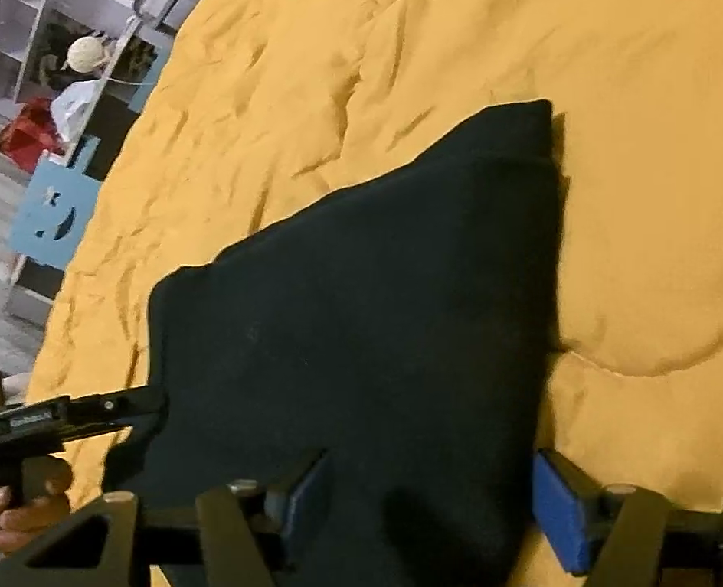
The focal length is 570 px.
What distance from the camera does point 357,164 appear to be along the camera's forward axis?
0.291 meters

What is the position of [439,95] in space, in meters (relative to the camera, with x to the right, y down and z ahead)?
(0.034, -0.092, 0.253)

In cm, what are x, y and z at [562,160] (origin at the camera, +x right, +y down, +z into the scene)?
(6.2, -4.3, 17.0)

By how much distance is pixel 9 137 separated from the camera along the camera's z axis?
2.247 m

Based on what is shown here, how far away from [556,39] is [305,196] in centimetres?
17.2

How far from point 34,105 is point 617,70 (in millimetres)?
2789

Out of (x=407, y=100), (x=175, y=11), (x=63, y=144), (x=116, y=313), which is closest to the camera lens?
(x=407, y=100)

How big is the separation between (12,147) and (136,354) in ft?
7.895

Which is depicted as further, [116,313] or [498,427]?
[116,313]

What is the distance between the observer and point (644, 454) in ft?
0.363

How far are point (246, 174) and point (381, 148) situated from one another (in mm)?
197

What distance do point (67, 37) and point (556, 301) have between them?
273.0cm

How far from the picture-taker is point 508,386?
14.3cm

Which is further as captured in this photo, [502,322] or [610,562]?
[502,322]

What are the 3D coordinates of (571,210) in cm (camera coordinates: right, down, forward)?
(6.1, -2.5, 15.9)

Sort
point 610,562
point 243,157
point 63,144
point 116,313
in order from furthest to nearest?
point 63,144 → point 116,313 → point 243,157 → point 610,562

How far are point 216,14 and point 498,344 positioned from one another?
937 mm

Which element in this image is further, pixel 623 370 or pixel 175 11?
pixel 175 11

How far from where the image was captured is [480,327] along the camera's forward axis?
0.158 metres

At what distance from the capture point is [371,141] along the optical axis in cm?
29.0

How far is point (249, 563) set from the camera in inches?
2.84

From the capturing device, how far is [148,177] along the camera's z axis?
0.783 metres

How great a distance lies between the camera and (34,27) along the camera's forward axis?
1.925 meters
